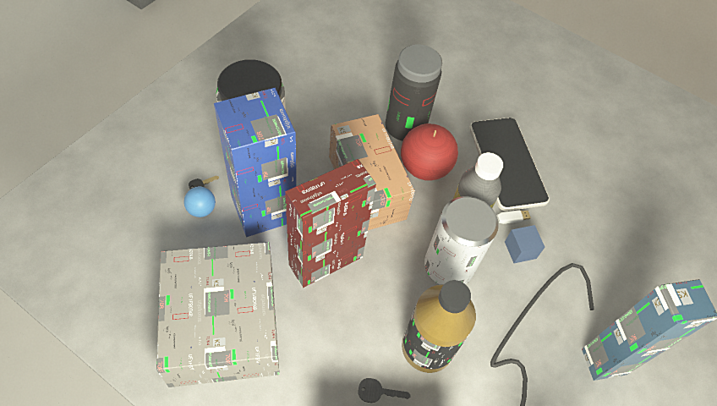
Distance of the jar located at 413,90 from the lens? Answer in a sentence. The jar located at 413,90 appears at a camera distance of 79.1 cm.
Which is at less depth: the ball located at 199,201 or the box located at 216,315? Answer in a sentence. Of the ball located at 199,201 and the box located at 216,315, the camera is closer to the box.
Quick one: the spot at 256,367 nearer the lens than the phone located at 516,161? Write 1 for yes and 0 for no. 1
